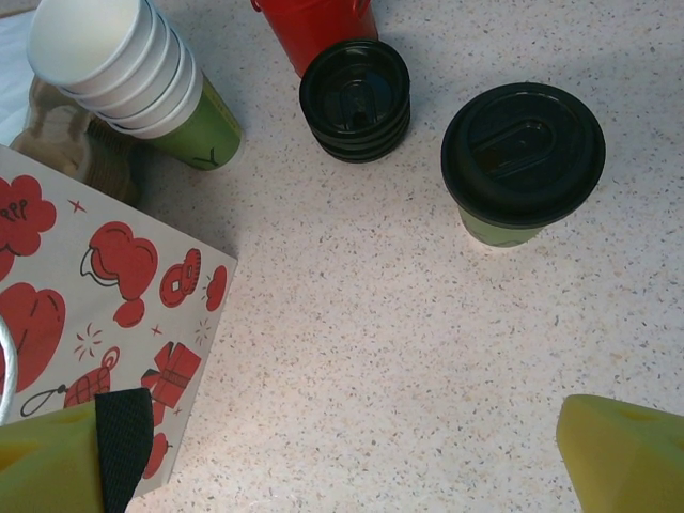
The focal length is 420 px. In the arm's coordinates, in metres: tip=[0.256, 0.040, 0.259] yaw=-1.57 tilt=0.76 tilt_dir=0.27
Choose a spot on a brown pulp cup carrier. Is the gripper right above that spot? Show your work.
Brown pulp cup carrier: at (65, 136)
Going straight down, the gripper lands at: (425, 386)
Gap right in the picture ≈ -0.299 m
Gap up in the picture ≈ 0.215 m
Picture right, in the arm's axes = (cos(yaw), sin(yaw)) = (cos(-1.57), sin(-1.57)) = (0.001, -1.000)
Picture up, in the arm's axes = (-sin(yaw), cos(yaw)) = (1.000, 0.001)
Move = gap right × picture right + gap up × picture up = -0.299 × (0.001, -1.000) + 0.215 × (1.000, 0.001) = (0.215, 0.299) m
New position = tip + move = (0.256, 0.040) + (0.215, 0.299) = (0.471, 0.339) m
Distance to move = √(0.215² + 0.299²) = 0.368 m
Lined up (within 0.02 m)? 0.368 ≥ 0.02, so no
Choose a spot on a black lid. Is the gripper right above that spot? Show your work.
Black lid: at (524, 149)
Going straight down, the gripper lands at: (425, 386)
Gap right in the picture ≈ 0.069 m
Gap up in the picture ≈ 0.129 m
Picture right, in the arm's axes = (cos(yaw), sin(yaw)) = (cos(-1.57), sin(-1.57)) = (0.001, -1.000)
Picture up, in the arm's axes = (-sin(yaw), cos(yaw)) = (1.000, 0.001)
Move = gap right × picture right + gap up × picture up = 0.069 × (0.001, -1.000) + 0.129 × (1.000, 0.001) = (0.129, -0.069) m
New position = tip + move = (0.256, 0.040) + (0.129, -0.069) = (0.385, -0.029) m
Distance to move = √(0.129² + (-0.069)²) = 0.146 m
Lined up (within 0.02 m)? 0.146 ≥ 0.02, so no
